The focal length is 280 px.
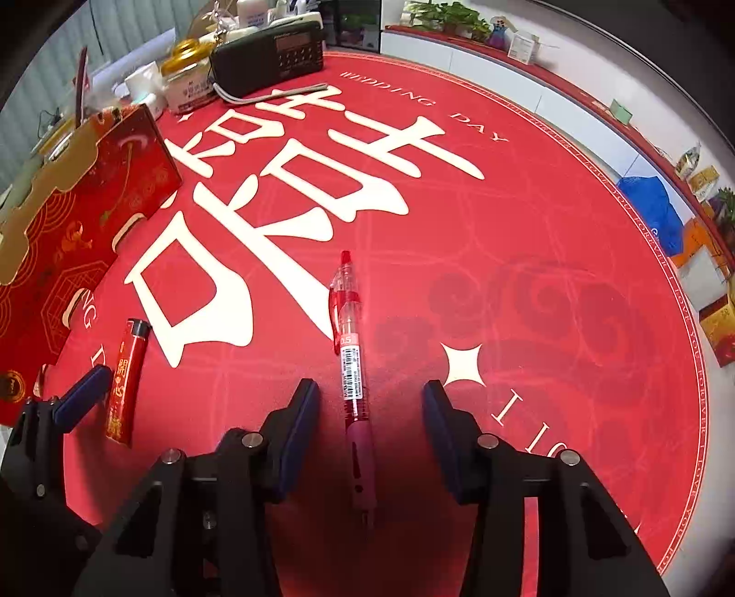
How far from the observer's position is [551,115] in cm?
92.5

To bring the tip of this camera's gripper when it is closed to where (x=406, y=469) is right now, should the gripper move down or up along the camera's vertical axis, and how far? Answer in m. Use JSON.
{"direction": "down", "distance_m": 0.033}

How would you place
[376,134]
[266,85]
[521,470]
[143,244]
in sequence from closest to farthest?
[521,470] < [143,244] < [376,134] < [266,85]

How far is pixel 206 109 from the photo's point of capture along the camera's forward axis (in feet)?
0.858

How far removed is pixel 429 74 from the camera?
11.85 inches

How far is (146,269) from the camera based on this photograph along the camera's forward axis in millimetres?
155

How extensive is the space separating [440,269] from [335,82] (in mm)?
309

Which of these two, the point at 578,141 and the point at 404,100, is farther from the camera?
the point at 578,141

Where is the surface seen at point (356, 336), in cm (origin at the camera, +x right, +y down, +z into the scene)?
(-0.7, 1.0, 13.1)

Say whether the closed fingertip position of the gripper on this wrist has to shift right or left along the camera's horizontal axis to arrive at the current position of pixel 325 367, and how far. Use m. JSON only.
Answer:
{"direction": "left", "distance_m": 0.022}

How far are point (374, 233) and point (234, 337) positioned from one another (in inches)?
3.93

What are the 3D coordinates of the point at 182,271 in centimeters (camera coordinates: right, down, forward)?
(-12.2, -2.8, 15.4)

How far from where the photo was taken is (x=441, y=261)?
0.518 ft

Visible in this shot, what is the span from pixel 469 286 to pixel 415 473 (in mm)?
101

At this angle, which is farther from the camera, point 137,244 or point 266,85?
point 266,85

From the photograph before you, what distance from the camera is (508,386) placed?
0.422ft

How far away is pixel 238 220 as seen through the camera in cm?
17.0

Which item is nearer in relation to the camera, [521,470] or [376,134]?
[521,470]

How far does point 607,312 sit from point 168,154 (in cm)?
35.6

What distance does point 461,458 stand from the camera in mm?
73

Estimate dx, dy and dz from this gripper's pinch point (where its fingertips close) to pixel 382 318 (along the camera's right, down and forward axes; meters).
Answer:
(0.005, -0.034, 0.014)

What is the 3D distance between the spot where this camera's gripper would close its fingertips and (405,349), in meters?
0.026

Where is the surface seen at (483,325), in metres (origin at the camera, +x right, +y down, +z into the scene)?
(0.060, 0.006, 0.142)

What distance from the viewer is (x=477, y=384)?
0.129 metres

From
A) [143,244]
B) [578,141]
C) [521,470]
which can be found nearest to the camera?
[521,470]

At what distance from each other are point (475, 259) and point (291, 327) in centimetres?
11.1

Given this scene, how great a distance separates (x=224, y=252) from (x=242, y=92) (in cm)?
28.2
